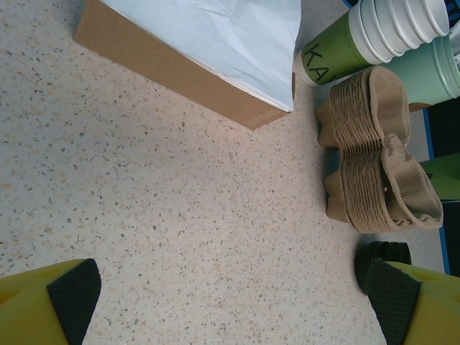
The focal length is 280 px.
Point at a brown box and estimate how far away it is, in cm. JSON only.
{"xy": [106, 32], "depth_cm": 21.4}
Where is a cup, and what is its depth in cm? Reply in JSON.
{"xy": [427, 71], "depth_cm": 42.4}
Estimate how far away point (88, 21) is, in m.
0.206
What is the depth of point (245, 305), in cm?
28.6
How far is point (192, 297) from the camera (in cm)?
25.3
